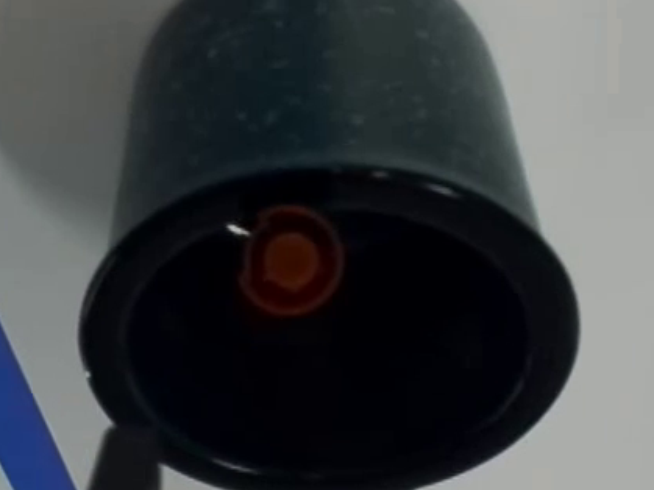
Let me know the depth of pixel (453, 58).
=> 0.258m
Let me know the depth of pixel (511, 225).
=> 0.219m
Let me know the depth of pixel (636, 97).
=> 0.312m
Let me know the depth of pixel (542, 264).
=> 0.226m
